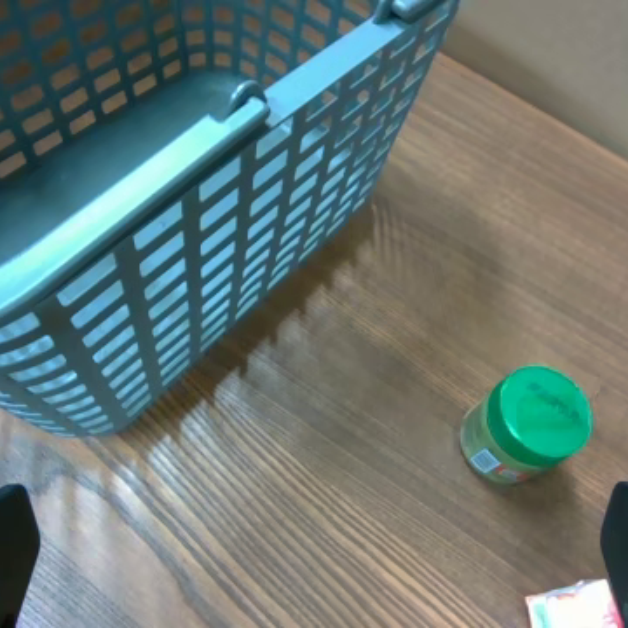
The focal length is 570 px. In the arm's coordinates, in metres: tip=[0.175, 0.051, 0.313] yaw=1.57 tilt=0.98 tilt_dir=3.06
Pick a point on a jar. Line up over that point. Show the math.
Jar: at (527, 426)
Spot straight below the gripper: (256, 603)
Error right in the picture ≈ 0.170 m
Error up in the picture ≈ 0.103 m
Picture right, in the arm's axes = (cos(yaw), sin(yaw)) = (cos(1.57), sin(1.57)) = (0.001, 1.000)
Picture up, in the arm's axes = (-sin(yaw), cos(yaw)) = (-1.000, 0.001)
Move = error right × picture right + error up × picture up = 0.170 × (0.001, 1.000) + 0.103 × (-1.000, 0.001) = (-0.103, 0.170) m
New position = tip + move = (0.175, 0.051) + (-0.103, 0.170) = (0.072, 0.221) m
Distance to move = √((-0.103)² + 0.170²) = 0.199 m
Lined up before moving (within 0.02 m)? 0.199 ≥ 0.02, so no
